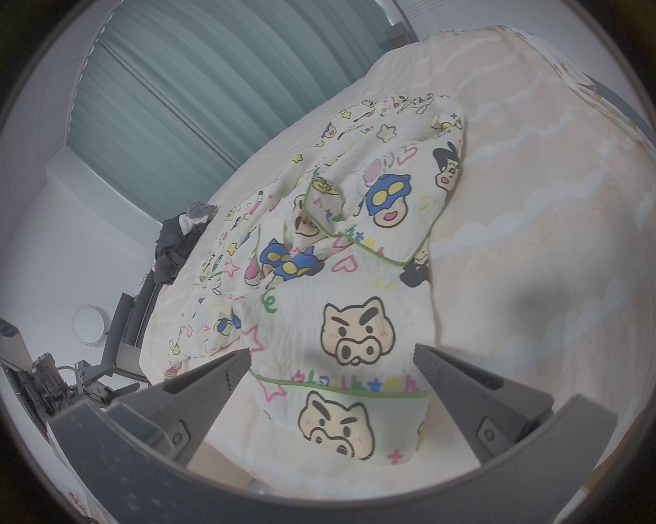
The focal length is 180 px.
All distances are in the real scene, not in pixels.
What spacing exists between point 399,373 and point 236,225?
43.6 centimetres

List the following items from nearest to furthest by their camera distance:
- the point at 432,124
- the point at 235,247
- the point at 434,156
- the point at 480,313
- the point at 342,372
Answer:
the point at 480,313 < the point at 342,372 < the point at 434,156 < the point at 432,124 < the point at 235,247

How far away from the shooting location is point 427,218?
11.0 cm

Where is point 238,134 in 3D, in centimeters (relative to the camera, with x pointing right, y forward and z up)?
(-76.8, 124.0, 111.2)

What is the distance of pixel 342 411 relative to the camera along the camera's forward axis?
0.276 ft

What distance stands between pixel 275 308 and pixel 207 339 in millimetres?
174

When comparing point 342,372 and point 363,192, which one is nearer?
point 342,372

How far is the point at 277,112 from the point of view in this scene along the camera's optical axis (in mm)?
1122

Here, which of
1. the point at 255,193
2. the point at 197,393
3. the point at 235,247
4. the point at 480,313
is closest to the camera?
the point at 197,393

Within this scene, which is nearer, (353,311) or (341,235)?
(353,311)

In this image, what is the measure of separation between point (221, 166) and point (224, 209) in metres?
1.269

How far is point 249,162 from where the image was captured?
100.7 centimetres

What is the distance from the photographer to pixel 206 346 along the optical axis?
0.212 metres

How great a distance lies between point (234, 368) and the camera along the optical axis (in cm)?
7.4

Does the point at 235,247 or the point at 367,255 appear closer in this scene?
the point at 367,255

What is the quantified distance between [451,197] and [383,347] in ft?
0.372

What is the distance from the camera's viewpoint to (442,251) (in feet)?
0.313

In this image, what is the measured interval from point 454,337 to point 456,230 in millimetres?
63

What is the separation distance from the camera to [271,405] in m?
0.107

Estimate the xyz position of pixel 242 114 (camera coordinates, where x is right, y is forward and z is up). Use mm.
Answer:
(-693, 1099, 1216)

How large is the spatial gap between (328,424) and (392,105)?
0.398 metres

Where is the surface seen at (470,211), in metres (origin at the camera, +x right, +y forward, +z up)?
(0.094, 0.094, 0.034)

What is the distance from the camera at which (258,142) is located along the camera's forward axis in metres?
1.318
